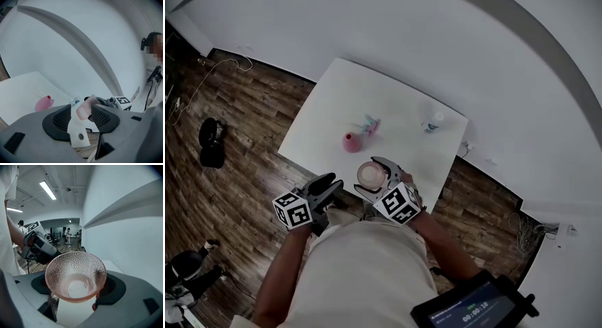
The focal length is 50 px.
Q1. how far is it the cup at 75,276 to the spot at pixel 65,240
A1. Straight line: 472.3cm.

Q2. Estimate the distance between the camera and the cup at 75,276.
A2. It's roughly 11.1cm from the lens.

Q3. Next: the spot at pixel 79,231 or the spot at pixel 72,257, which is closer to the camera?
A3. Should be the spot at pixel 72,257.

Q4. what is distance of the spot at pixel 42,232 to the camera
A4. Looks like 16.1cm.

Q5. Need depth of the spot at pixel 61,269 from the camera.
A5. The camera is 9.5cm from the spot at pixel 61,269.

